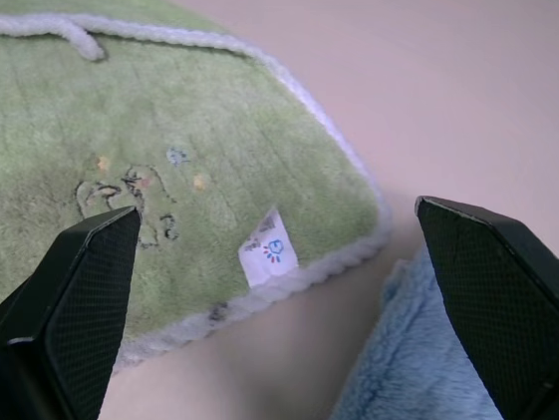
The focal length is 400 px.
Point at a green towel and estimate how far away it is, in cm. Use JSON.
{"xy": [48, 139], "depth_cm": 19.4}
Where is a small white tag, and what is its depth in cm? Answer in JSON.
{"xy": [267, 254], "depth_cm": 16.6}
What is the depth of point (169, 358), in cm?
14.0
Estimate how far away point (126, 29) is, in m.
0.247
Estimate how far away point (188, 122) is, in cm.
21.0
